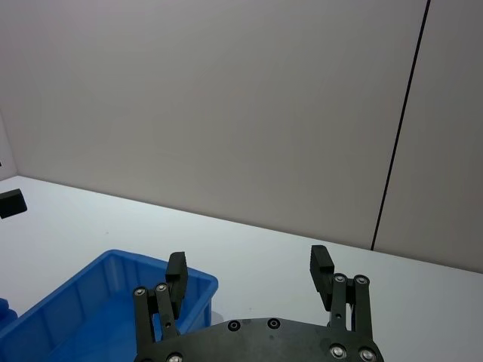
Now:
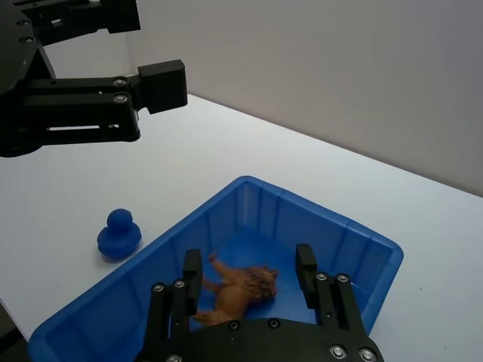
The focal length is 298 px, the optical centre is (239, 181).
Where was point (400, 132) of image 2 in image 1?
[240, 199]
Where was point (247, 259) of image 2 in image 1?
[118, 317]
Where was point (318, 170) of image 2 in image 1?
[184, 237]
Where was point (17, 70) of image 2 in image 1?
out of view
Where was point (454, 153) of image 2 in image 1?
[275, 209]
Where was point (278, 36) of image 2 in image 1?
[142, 139]
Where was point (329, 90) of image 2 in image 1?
[186, 175]
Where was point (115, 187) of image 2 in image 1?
out of view
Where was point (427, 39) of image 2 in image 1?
[237, 137]
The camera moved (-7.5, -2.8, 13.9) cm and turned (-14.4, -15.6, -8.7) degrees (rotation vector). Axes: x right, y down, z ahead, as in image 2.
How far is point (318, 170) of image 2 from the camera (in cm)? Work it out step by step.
In image 1: (184, 237)
Lens distortion: small
With the camera's turn undone = (184, 237) rotated by (14.4, 15.6, 8.7) degrees = (264, 158)
Parallax in x = 264 - 318 = -54 px
Pixels from centre = 264 - 239 = 25 px
Depth = (focal length * move right - pixels from centre * move ahead) / parallax = (298 * (-7.5) - 25 * 13.9) / (-54) = (-2235 - 347.5) / (-54) = -2582.5 / (-54) = 47.8 cm
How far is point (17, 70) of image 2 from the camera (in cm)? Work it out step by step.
In image 1: out of view, so can't triangulate
Estimated depth ~ 11.0 cm
